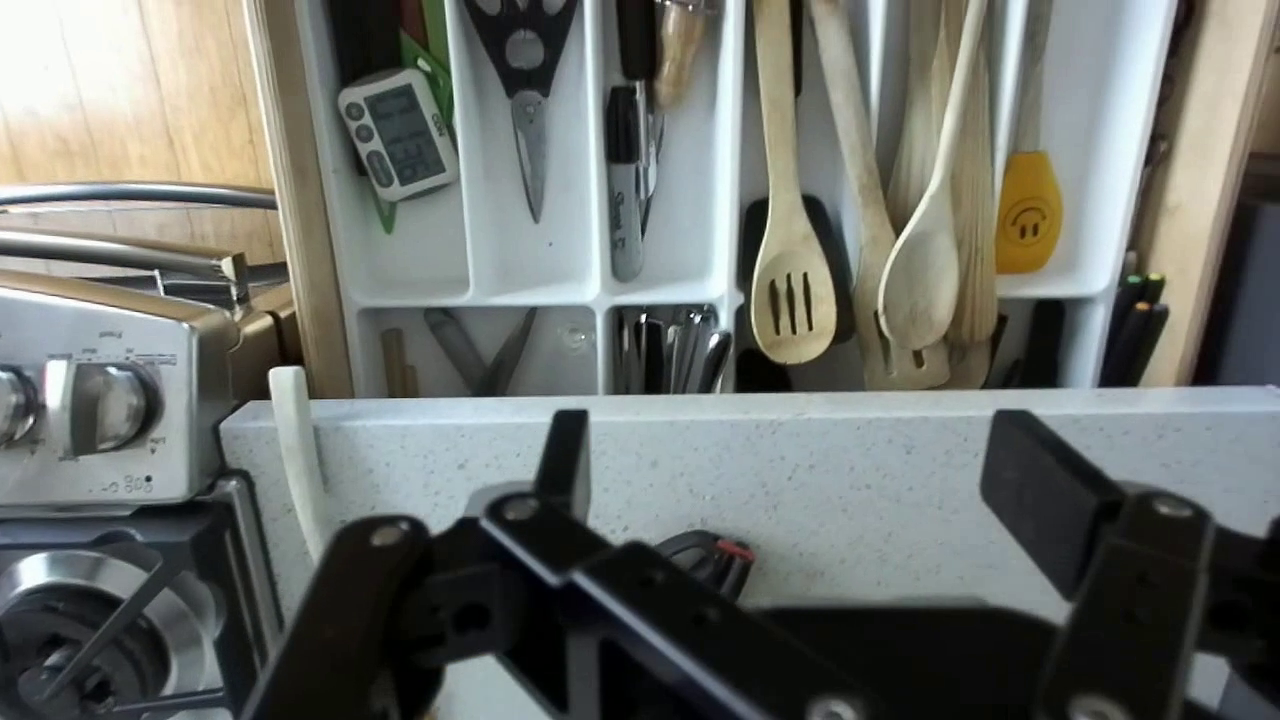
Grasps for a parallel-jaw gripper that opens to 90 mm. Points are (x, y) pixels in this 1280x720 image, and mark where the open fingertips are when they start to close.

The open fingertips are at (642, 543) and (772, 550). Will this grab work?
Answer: Yes

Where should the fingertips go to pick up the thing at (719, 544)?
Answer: [[693, 578], [720, 516]]

